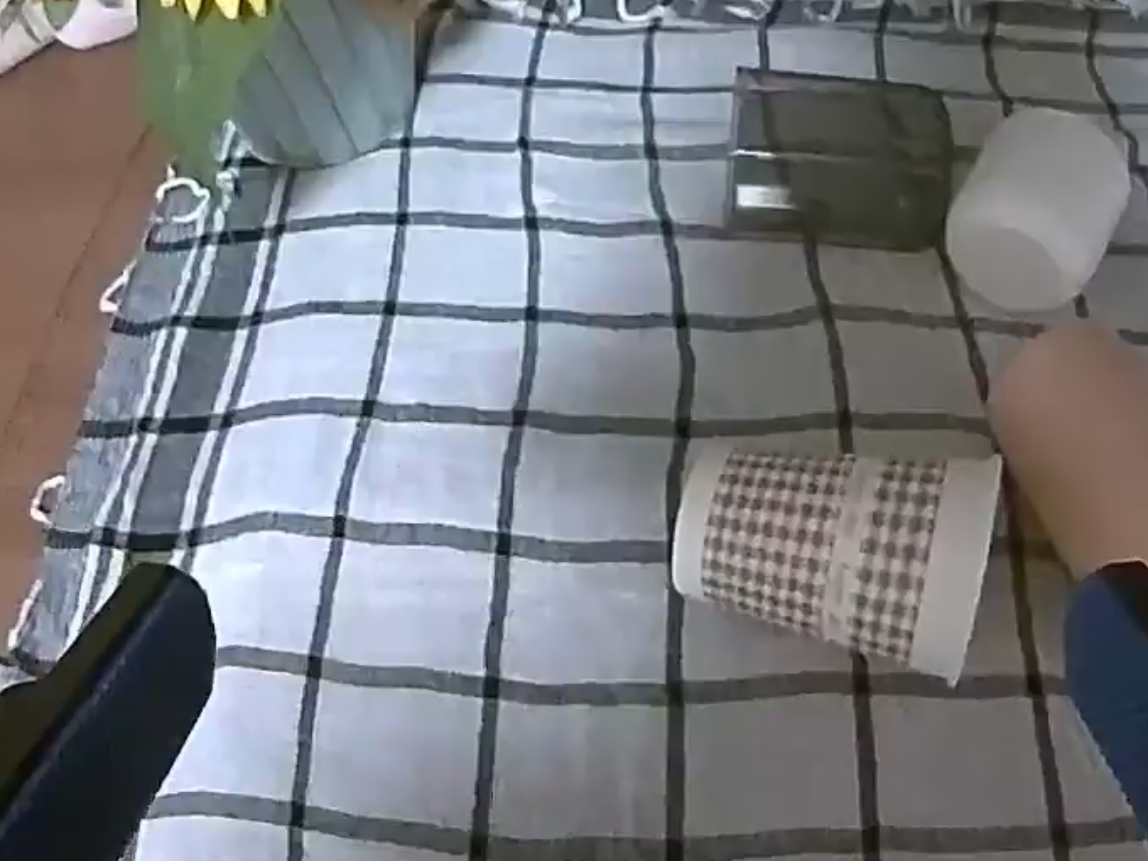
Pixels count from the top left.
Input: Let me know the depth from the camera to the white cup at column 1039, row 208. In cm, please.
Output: Approximately 38.0 centimeters.
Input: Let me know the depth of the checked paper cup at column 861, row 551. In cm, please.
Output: Approximately 28.6 centimeters.
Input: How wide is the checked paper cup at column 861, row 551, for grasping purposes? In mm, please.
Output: Maybe 55 millimeters.
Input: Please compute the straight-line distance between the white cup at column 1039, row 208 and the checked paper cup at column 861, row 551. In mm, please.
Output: Estimated: 168 millimeters.
